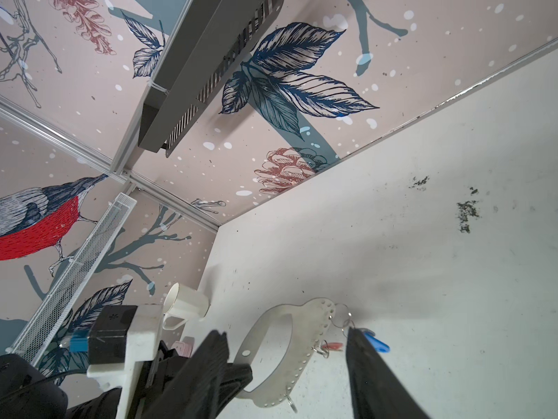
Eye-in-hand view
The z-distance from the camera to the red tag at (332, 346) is 0.37 m.
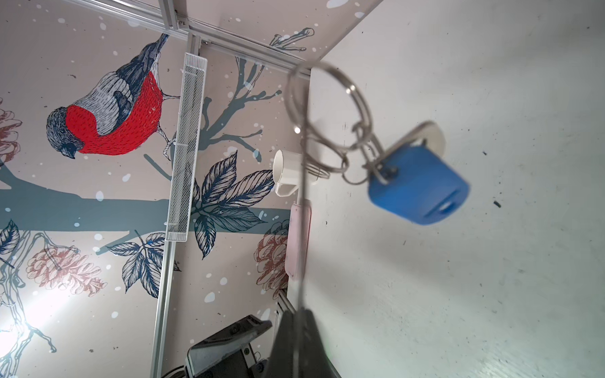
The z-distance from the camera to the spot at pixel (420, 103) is 0.35 m.
